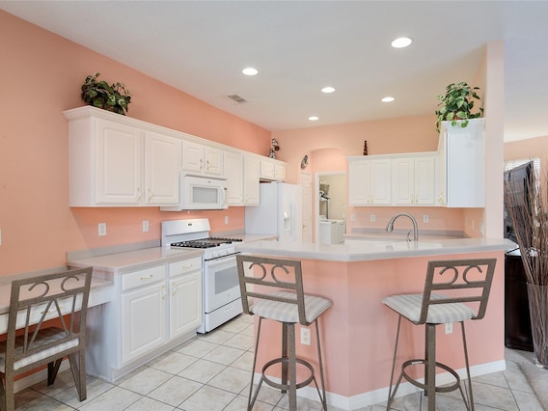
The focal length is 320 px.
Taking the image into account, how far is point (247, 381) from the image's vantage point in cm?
250

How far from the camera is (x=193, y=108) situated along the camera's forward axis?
4130 mm

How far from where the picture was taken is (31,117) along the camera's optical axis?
100 inches

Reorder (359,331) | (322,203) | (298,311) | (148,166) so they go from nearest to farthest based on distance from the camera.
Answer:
(298,311) → (359,331) → (148,166) → (322,203)

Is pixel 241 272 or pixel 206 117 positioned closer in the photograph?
pixel 241 272

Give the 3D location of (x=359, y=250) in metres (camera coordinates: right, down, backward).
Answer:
(0.56, 0.29, -2.08)

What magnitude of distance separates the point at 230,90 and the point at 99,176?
1866mm

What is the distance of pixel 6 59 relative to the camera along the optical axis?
94.4 inches

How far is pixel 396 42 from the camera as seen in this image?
269cm

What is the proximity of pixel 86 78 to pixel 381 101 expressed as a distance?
10.9ft

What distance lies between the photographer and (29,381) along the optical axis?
2.48 m

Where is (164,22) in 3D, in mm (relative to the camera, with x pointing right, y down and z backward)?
(-825, -1382, -2477)

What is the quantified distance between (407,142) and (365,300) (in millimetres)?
3469

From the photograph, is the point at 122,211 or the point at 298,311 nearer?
the point at 298,311

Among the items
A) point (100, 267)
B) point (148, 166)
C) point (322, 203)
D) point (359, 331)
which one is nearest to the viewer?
point (359, 331)

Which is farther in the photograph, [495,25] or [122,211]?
[122,211]

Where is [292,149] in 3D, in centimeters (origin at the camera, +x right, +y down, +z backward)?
(34, -101, -581)

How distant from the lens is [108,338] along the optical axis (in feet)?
8.39

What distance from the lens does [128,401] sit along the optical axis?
2277 millimetres

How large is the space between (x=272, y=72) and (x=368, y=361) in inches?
109

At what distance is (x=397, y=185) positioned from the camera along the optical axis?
15.2ft

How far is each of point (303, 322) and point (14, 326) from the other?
169 cm

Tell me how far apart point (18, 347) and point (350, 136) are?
4.79 metres
